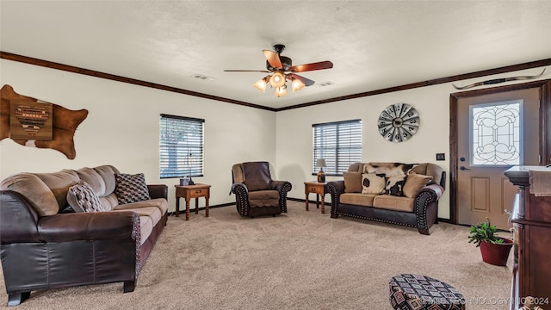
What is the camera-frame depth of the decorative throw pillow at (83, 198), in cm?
237.5
